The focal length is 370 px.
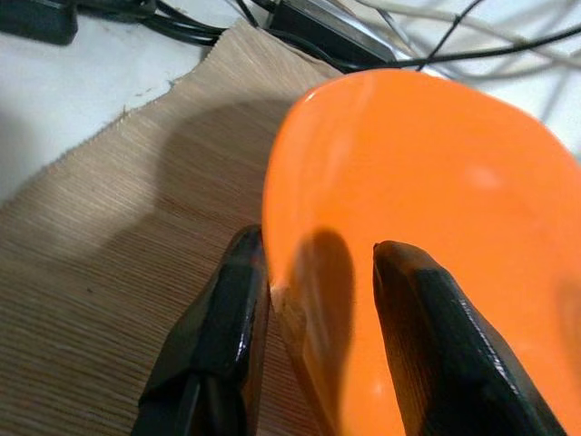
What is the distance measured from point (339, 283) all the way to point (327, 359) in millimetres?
24

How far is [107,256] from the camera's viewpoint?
0.116 meters

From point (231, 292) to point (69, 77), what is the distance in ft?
0.532

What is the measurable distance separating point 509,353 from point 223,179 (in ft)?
0.428

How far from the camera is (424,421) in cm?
6.7

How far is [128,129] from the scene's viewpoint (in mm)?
161

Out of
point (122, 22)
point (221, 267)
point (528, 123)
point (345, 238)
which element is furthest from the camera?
point (122, 22)

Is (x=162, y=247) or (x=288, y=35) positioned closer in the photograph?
(x=162, y=247)

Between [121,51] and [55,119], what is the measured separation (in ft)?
0.254

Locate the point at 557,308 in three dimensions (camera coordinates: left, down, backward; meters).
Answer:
(-0.122, 0.041, -0.169)

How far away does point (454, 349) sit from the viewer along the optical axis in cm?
6.1

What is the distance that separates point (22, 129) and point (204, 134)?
0.243 feet

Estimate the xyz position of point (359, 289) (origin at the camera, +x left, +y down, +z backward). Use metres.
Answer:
(-0.020, 0.021, -0.112)

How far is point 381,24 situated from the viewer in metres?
0.374

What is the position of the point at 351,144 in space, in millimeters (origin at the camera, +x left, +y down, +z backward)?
(-21, -27, -135)

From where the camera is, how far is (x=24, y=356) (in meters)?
0.088

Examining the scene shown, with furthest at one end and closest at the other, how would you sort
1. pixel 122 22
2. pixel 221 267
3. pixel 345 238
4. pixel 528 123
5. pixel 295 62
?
pixel 295 62
pixel 122 22
pixel 528 123
pixel 345 238
pixel 221 267

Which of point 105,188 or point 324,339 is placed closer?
point 324,339

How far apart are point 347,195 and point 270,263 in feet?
0.184

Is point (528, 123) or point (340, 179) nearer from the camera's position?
point (340, 179)

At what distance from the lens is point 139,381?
3.82 inches

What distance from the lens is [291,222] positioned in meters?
0.094

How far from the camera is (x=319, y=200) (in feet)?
0.389
